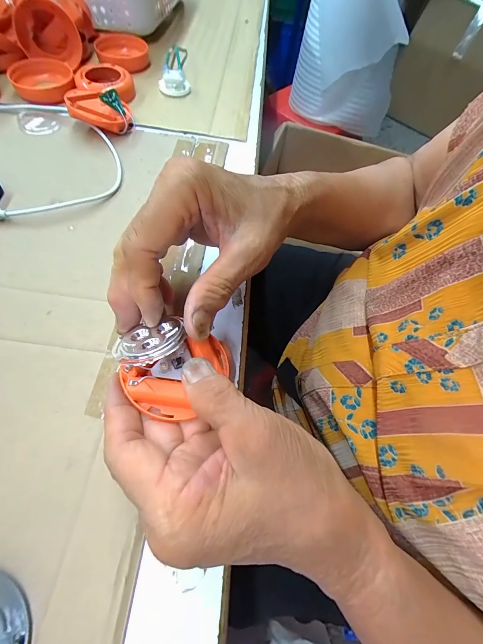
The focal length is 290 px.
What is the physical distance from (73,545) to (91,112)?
0.38 metres

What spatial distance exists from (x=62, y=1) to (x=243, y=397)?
1.611 feet

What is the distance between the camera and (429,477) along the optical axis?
0.553ft

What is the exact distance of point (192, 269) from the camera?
253 millimetres

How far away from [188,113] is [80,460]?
1.324 feet

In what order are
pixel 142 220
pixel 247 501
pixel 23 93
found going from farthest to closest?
1. pixel 23 93
2. pixel 142 220
3. pixel 247 501

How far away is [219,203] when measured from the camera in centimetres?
16.2

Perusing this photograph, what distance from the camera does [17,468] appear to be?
17.3cm

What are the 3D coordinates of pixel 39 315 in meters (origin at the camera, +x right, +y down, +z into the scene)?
(-0.153, -0.005, 0.217)

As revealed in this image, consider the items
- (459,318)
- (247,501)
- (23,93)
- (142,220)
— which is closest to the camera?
(247,501)

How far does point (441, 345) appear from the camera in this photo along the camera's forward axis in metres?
0.19

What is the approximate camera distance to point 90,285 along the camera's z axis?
23.4 centimetres

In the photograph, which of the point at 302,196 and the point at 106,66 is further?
the point at 106,66

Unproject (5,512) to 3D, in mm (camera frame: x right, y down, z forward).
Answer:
(-133, 107, 162)

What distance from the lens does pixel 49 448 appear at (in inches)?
7.03

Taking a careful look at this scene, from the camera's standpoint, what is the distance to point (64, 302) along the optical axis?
0.23 meters

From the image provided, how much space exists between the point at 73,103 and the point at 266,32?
1.468 feet

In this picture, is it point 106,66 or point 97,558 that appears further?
point 106,66

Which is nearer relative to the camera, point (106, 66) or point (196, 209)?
point (196, 209)

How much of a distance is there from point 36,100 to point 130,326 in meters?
0.33

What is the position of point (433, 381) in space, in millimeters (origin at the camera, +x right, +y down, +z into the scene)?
(120, 37, 182)

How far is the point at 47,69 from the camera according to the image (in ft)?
1.13

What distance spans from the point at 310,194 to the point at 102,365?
193 millimetres
